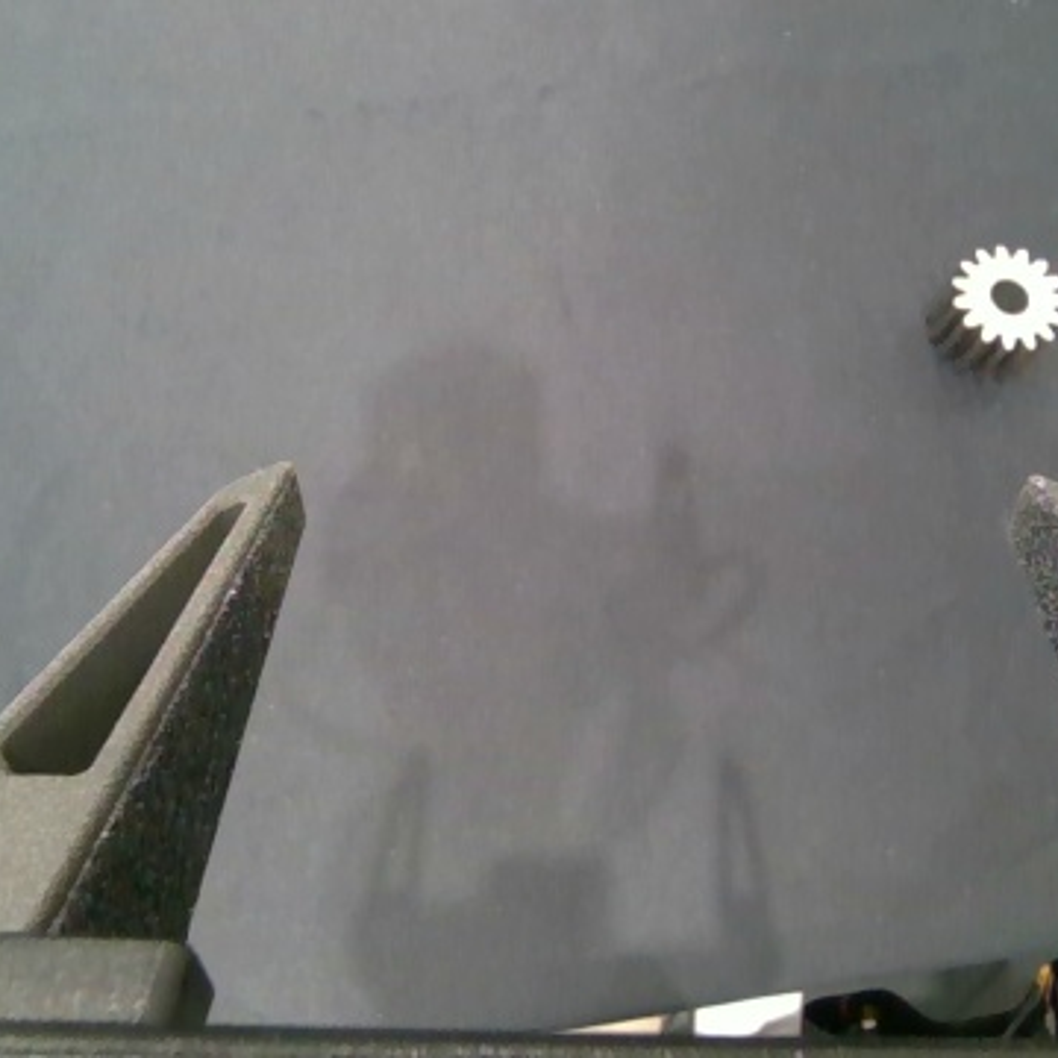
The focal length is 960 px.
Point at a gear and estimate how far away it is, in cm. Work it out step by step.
Pixel: (994, 318)
Opposite edges: (966, 365), (1035, 259)
Size in the image = sqrt((1035 - 966)**2 + (365 - 259)**2) = 126 px
Actual size ~ 4.6 cm
Depth = focal length * actual size / size in the image = 960 * 4.6 / 126 = 35.0 cm
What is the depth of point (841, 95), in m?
0.404
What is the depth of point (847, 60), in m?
0.410
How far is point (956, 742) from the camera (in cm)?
32.8
